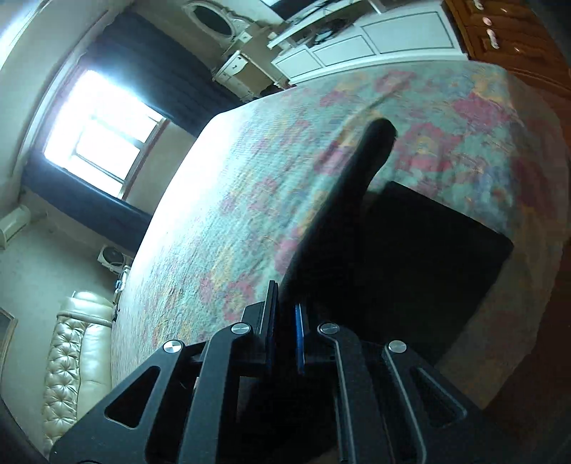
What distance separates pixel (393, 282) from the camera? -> Close to 6.3 in.
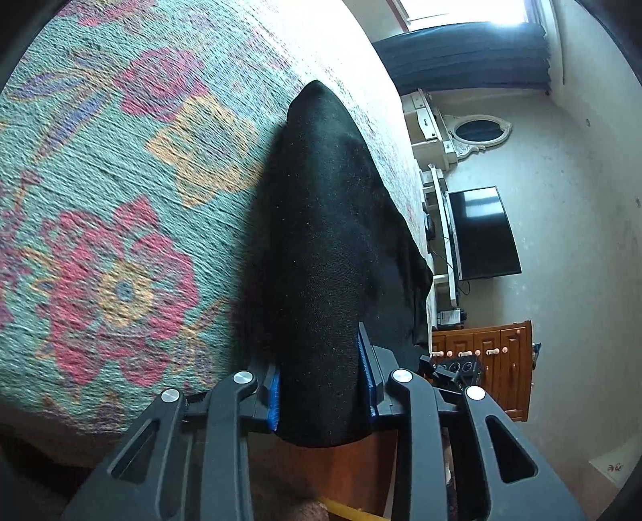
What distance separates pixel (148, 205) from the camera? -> Close to 3.5 in.
